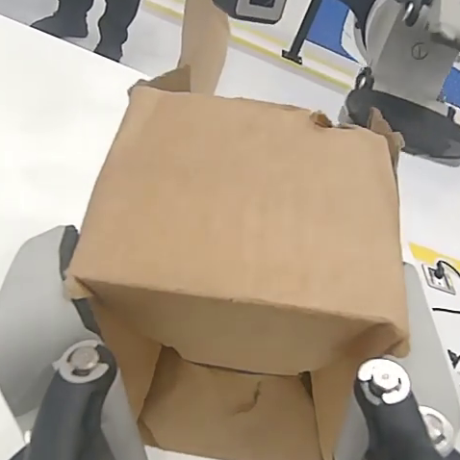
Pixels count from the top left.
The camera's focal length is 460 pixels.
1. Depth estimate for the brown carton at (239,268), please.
10.6cm
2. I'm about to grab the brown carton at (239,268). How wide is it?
7.7cm
